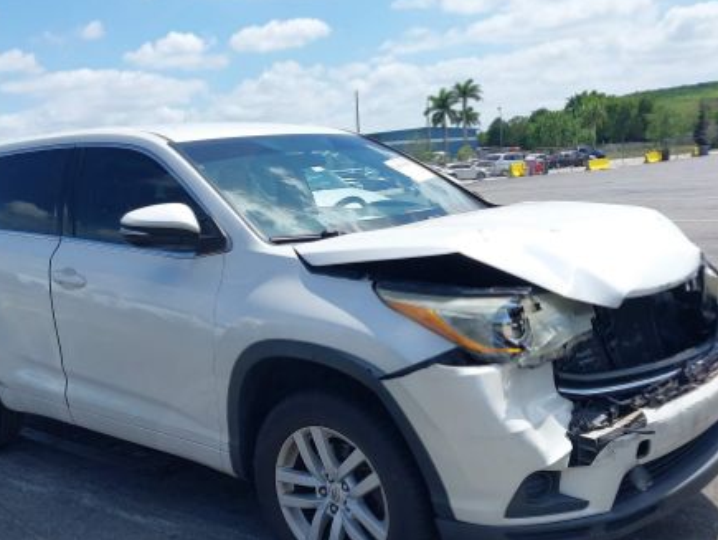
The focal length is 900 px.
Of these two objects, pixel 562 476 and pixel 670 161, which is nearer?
pixel 562 476

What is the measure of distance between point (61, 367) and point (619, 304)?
277 centimetres

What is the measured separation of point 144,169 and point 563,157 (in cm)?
6246

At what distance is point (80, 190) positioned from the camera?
452 cm

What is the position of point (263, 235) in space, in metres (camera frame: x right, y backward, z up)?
(-0.39, -3.67, 0.14)

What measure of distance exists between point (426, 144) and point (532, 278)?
47.8 meters

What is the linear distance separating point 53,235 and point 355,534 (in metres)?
2.32

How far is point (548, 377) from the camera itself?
119 inches

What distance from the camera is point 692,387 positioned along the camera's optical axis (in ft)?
11.0

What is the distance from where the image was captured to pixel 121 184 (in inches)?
170

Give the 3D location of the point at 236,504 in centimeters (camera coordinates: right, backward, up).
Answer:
(-60, -437, -116)

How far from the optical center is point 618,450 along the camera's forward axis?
298 cm

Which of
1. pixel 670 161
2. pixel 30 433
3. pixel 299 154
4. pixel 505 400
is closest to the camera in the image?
pixel 505 400

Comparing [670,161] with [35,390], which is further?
[670,161]

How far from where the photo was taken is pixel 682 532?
3.81 m

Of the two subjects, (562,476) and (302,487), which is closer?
(562,476)

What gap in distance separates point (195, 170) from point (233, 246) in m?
0.51

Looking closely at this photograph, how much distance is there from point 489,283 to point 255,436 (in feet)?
4.02

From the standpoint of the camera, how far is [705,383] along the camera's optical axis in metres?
3.41

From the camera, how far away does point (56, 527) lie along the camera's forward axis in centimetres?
422

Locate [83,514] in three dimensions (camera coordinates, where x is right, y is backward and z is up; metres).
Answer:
(-1.37, -4.36, -1.22)

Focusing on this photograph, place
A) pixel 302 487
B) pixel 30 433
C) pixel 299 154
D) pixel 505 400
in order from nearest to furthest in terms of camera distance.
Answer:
1. pixel 505 400
2. pixel 302 487
3. pixel 299 154
4. pixel 30 433

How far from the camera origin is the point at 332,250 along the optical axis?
3.35 meters
